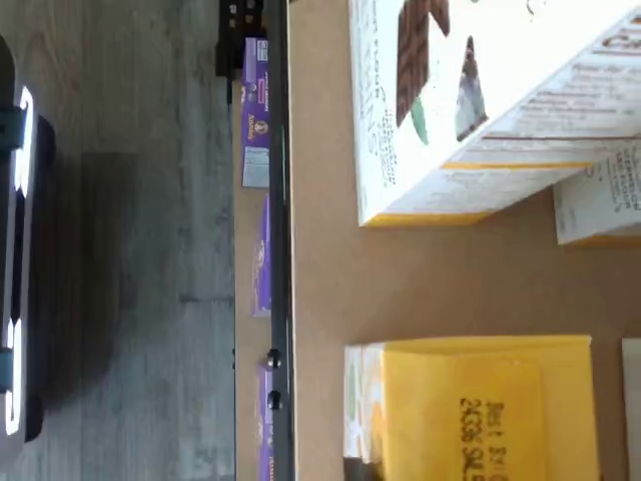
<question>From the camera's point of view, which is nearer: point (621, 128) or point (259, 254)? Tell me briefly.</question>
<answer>point (621, 128)</answer>
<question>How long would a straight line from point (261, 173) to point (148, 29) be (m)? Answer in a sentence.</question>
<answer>It comes to 0.377m.</answer>
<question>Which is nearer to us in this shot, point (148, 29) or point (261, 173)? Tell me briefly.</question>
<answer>Point (261, 173), it seems.</answer>
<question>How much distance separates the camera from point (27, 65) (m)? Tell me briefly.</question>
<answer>0.980m, roughly.</answer>
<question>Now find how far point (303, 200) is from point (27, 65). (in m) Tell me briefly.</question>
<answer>About 0.903m, straight-line.</answer>
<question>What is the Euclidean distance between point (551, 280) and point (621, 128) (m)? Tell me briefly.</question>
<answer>Roughly 0.138m in a straight line.</answer>
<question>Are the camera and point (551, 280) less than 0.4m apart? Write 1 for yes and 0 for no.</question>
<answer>1</answer>
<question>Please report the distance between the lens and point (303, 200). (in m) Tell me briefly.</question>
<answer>0.263m.</answer>
